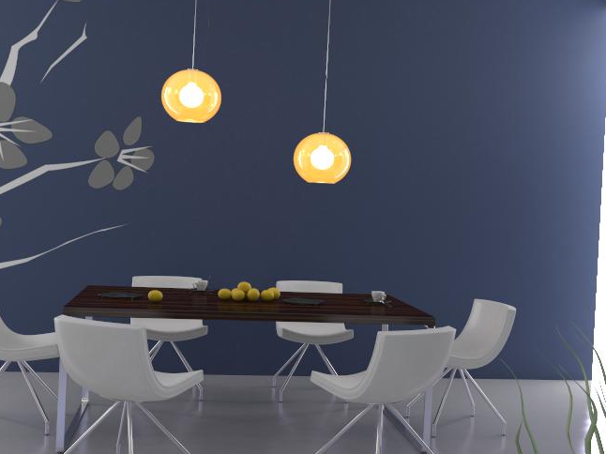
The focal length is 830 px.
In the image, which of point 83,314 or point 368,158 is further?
point 368,158

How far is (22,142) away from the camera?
21.0 feet

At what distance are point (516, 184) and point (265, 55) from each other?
2344 mm

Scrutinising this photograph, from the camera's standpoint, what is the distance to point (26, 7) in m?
6.35

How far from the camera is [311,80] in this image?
21.9ft

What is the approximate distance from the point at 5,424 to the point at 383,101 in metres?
3.71

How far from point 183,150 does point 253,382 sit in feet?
6.18

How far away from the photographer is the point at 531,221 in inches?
274

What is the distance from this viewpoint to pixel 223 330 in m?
6.64

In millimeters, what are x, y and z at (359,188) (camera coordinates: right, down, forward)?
(462, -317, 6750)

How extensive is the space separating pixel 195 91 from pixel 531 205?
3356 mm

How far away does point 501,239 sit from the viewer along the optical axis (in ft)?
22.7

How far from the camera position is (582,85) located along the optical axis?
698 cm

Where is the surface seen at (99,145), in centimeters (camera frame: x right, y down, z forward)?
(-157, -63, 646)

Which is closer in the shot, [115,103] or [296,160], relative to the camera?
[296,160]

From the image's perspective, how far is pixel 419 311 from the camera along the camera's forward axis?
4.94 meters

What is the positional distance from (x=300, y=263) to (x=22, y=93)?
8.21 feet

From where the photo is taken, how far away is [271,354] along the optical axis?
6699mm

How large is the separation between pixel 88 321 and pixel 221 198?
9.33 ft

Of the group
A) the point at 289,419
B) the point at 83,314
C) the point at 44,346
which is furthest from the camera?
the point at 289,419

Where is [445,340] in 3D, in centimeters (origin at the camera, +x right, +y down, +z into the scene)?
(70, 56, 411)

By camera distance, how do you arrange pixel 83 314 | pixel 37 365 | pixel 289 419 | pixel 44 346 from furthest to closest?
pixel 37 365 > pixel 289 419 > pixel 44 346 > pixel 83 314

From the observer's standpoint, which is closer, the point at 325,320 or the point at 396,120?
the point at 325,320
